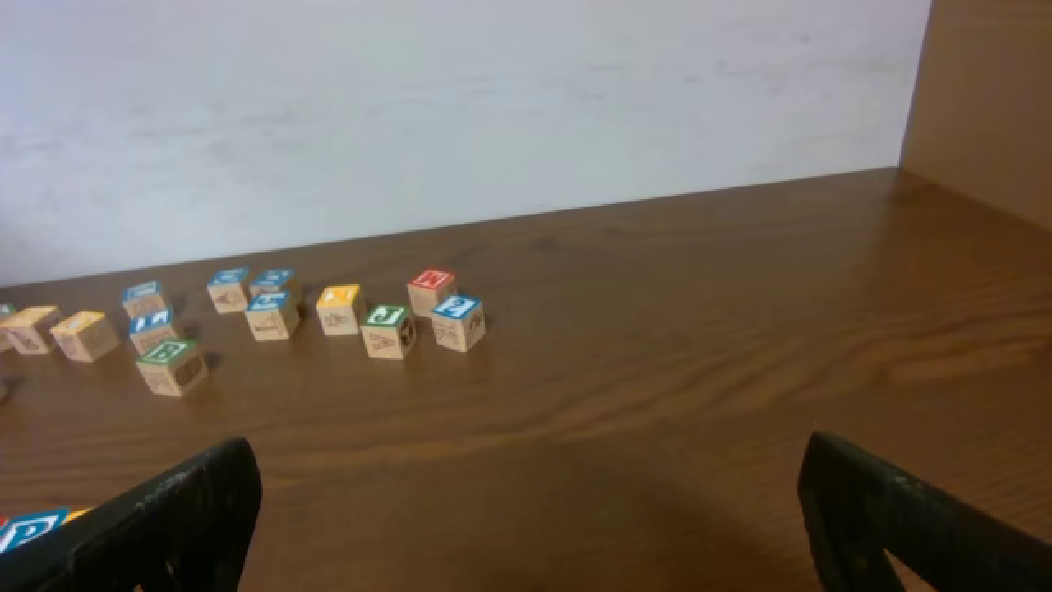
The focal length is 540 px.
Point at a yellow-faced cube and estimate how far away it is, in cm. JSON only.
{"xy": [86, 336], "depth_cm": 43.5}
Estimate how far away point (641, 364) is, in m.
0.376
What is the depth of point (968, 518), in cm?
6.2
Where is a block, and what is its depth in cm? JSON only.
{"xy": [173, 367], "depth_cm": 38.5}
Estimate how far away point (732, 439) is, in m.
0.309
